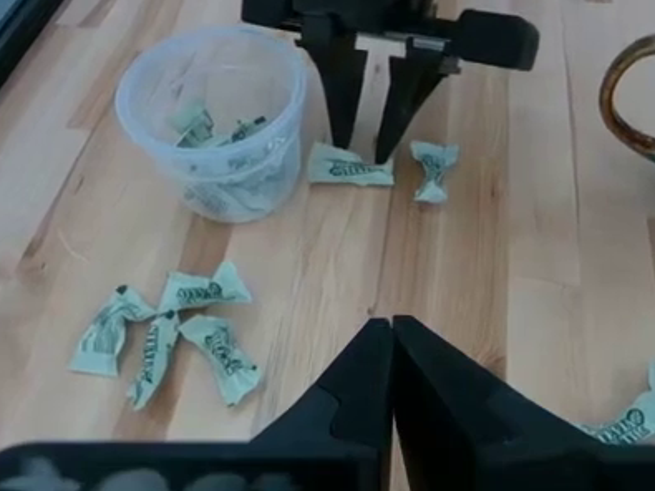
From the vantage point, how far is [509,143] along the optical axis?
1.223 feet

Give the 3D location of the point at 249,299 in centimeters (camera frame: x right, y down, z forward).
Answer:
(-4.4, 3.1, 30.9)

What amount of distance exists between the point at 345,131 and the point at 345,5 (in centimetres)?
10.0

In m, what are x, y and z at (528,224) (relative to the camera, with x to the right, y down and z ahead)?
(0.128, -0.013, 0.337)

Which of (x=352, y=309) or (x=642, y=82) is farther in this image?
(x=642, y=82)

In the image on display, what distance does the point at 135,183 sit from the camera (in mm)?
374

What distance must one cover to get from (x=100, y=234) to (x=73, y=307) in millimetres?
52

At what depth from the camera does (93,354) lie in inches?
12.02

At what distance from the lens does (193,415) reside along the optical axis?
28.7 centimetres

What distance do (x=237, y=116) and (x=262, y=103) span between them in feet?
0.079

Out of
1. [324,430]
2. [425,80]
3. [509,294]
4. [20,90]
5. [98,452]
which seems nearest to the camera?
[98,452]

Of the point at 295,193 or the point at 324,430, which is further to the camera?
the point at 295,193

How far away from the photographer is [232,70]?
34.5 cm

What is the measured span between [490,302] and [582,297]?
55mm

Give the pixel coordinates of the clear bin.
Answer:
[219,118]

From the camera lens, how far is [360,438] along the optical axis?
0.060 m

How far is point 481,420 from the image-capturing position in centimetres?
6.4

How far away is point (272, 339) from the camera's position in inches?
12.08
